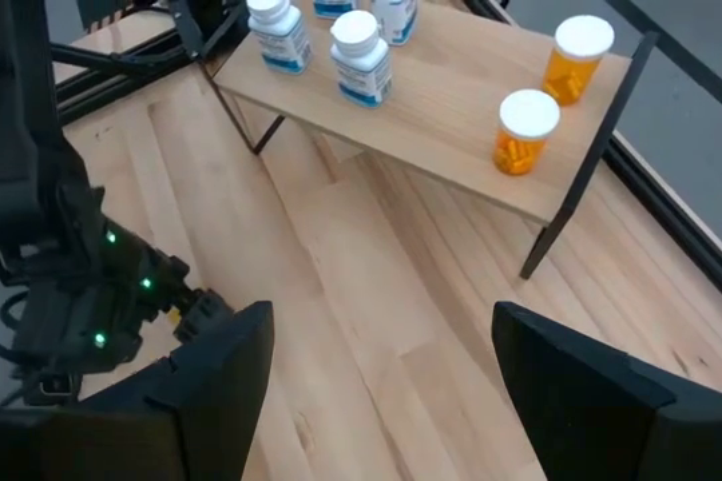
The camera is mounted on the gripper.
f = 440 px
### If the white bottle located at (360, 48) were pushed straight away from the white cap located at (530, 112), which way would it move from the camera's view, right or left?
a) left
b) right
a)

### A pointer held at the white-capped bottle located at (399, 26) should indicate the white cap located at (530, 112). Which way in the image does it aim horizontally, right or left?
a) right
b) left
a)

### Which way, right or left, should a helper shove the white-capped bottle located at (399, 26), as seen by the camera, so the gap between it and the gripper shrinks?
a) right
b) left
b)

